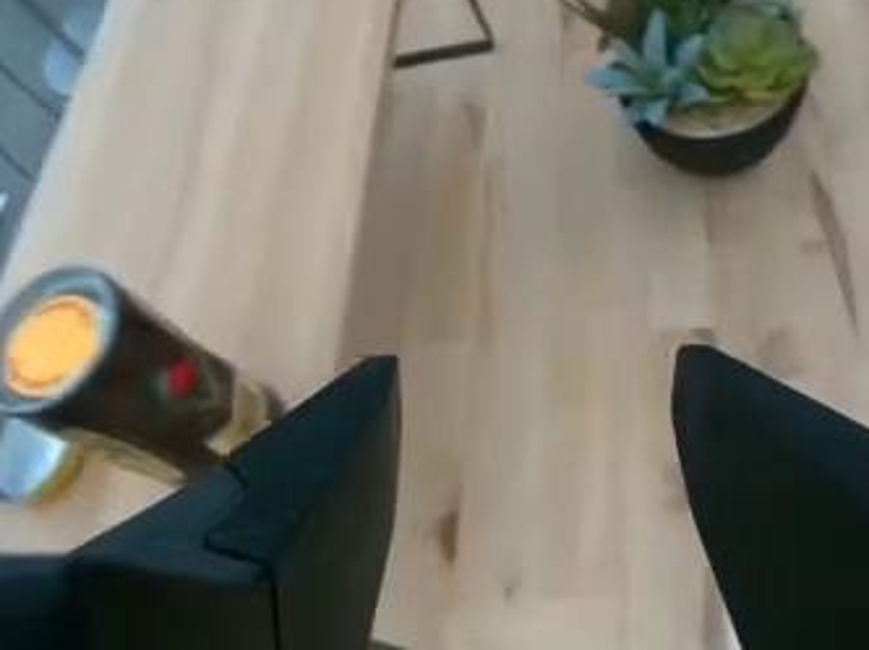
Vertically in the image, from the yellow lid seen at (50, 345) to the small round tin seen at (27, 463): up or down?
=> Down
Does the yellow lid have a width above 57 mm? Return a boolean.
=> False
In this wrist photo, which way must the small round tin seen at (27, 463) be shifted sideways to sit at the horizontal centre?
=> Right
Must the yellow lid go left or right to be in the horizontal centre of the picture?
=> Right
